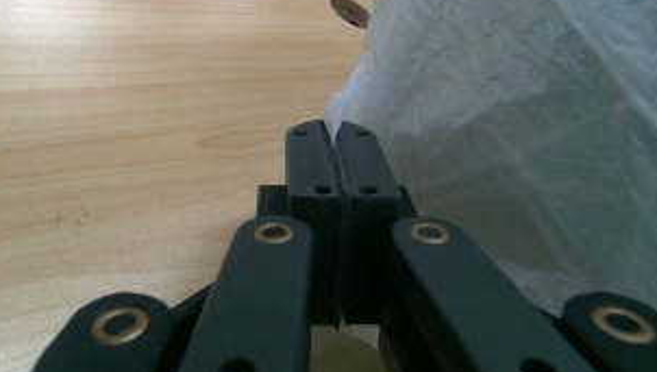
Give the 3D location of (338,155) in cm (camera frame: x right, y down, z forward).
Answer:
(0.2, -0.7, 10.7)

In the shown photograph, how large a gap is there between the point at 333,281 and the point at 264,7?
332mm

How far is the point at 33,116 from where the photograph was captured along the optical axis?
8.45 inches

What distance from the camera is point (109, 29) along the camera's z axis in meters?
0.274

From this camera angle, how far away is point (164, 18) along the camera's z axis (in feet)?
1.002

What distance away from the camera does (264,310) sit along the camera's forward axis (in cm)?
6.1

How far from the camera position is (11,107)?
0.693 feet

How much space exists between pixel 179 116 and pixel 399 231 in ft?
0.692

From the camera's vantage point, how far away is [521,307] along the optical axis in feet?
0.206

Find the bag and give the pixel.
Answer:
(534,133)

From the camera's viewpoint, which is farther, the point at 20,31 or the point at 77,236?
the point at 20,31

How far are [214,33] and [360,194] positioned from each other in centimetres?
27.3

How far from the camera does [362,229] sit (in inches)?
3.52

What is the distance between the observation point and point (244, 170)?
10.32 inches

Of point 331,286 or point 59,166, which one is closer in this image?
point 331,286

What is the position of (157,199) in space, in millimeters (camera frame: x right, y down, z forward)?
(-83, 6, 223)

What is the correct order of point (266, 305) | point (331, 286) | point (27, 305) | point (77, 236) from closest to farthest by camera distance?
point (266, 305), point (331, 286), point (27, 305), point (77, 236)

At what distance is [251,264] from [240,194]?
185 mm
